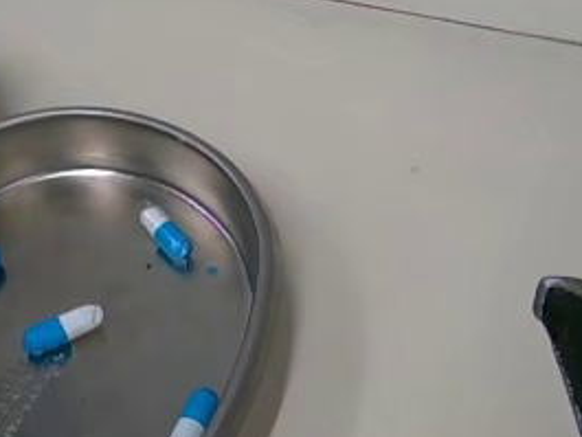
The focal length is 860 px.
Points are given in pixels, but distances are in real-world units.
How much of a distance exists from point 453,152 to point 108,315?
4.57 inches

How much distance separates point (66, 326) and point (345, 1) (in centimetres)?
17.7

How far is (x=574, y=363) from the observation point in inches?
4.02

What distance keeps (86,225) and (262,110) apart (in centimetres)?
7.2

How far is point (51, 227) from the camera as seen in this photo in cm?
24.3

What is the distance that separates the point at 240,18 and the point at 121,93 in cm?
6.1

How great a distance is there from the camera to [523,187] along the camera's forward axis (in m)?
0.26

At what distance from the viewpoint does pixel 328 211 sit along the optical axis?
0.817ft

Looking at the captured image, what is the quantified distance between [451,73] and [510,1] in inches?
2.08

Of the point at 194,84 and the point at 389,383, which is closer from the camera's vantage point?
the point at 389,383

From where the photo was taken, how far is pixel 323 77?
11.67 inches

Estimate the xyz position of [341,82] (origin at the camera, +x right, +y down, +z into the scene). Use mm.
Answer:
(16, -45, 295)

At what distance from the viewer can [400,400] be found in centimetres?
20.4

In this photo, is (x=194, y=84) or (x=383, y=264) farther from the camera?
(x=194, y=84)

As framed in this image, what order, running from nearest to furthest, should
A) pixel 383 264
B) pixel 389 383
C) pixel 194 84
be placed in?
pixel 389 383 → pixel 383 264 → pixel 194 84

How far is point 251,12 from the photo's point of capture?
1.069 feet

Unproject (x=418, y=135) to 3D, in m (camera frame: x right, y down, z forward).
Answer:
(0.038, -0.026, 0.275)

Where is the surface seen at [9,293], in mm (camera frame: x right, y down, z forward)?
(-77, 21, 228)

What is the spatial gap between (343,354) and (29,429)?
7.9 cm

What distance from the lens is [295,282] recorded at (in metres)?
0.23

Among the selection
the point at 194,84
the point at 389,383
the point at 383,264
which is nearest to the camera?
the point at 389,383

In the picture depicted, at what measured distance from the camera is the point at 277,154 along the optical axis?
266 millimetres
